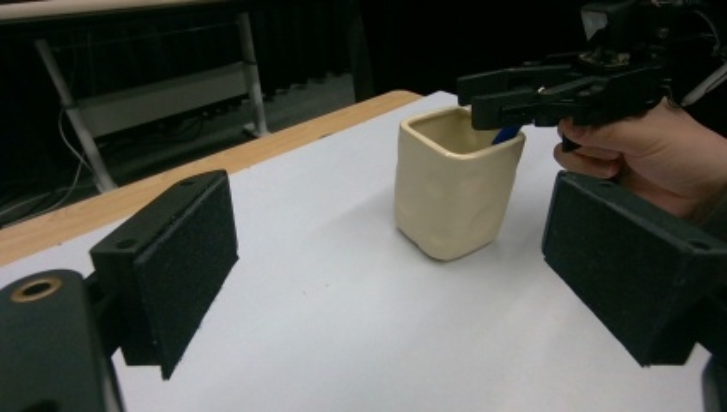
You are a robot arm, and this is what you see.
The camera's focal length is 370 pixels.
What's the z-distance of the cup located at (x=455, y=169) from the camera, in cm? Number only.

26.8

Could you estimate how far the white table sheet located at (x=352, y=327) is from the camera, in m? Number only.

0.277

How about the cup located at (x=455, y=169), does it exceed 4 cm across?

yes

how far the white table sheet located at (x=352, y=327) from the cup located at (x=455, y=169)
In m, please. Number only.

0.138

